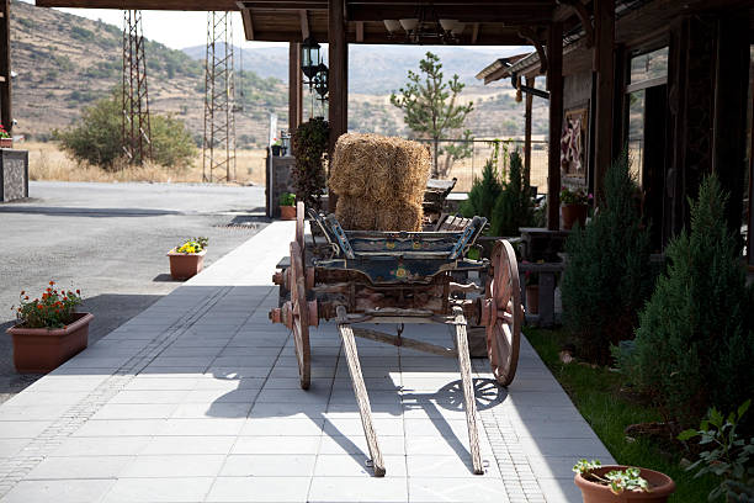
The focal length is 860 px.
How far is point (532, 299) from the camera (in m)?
9.141
